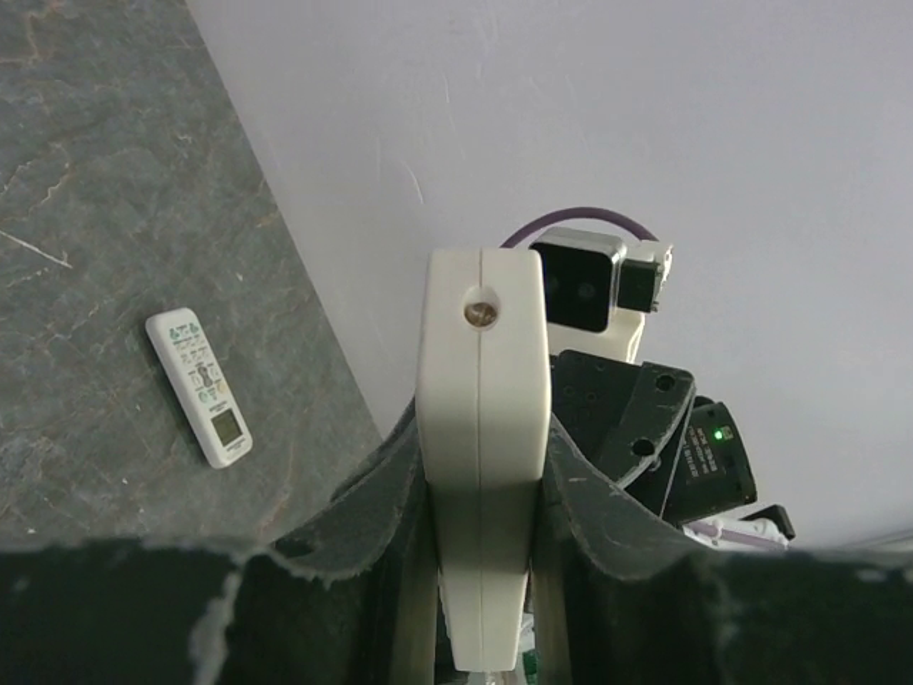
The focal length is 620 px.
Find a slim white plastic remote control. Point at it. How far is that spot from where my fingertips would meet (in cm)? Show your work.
Where the fingertips would meet: at (485, 421), depth ~ 14.9 cm
Slim white plastic remote control: at (200, 388), depth ~ 49.1 cm
Forward = object depth - fingertip depth = 49.1 - 14.9 = 34.2 cm
Right of the fingertips ~ -23.3 cm
Down from the fingertips ~ 1.7 cm
Straight-line distance = sqrt(forward**2 + right**2 + down**2) = sqrt(34.2**2 + (-23.3)**2 + 1.7**2) = 41.4 cm
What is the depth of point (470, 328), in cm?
9.7
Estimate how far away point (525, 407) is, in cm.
9.3
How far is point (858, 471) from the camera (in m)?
0.795
